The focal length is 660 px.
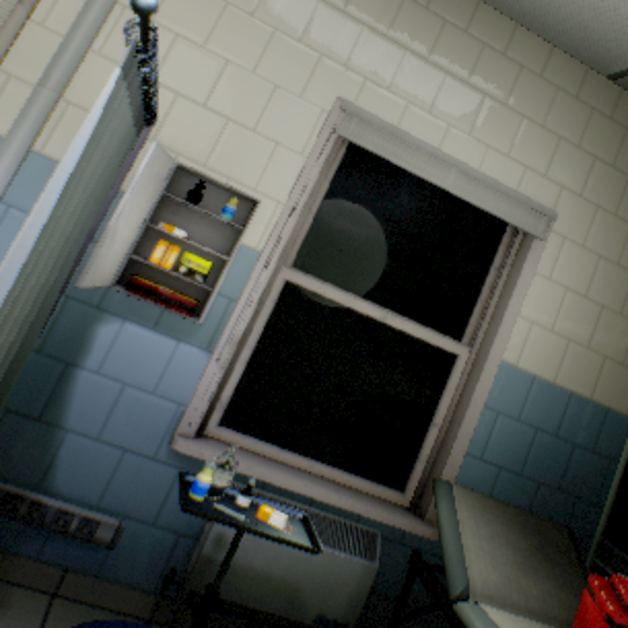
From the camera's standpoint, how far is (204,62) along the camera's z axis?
3.01m

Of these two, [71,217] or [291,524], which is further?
[291,524]

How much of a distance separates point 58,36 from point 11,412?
1.60 m

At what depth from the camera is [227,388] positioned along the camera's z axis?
3339 millimetres

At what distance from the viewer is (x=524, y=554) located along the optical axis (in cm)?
307

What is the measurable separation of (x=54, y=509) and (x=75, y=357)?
61 cm

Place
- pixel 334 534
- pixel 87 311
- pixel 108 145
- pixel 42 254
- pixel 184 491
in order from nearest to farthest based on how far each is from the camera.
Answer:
pixel 42 254
pixel 108 145
pixel 184 491
pixel 87 311
pixel 334 534

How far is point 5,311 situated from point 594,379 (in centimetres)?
305

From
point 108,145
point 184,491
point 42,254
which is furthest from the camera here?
point 184,491

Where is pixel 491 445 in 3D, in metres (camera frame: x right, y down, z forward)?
(0.94, 0.66, 3.52)

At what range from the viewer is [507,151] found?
3339 millimetres

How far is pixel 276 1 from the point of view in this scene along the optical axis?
3.02 m

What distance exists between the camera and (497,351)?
3439mm

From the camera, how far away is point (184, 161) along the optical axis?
3.05 metres

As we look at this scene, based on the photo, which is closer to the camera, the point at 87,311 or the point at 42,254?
the point at 42,254

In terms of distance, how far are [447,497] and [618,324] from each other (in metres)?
1.39

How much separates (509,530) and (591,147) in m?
2.01

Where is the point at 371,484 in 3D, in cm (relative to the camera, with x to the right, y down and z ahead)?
(32, 82, 354)

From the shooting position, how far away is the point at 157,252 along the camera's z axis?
2972mm

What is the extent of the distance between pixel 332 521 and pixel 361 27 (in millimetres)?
2384

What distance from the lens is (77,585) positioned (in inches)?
126

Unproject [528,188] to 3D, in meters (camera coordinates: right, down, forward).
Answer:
(1.16, -0.68, 3.39)
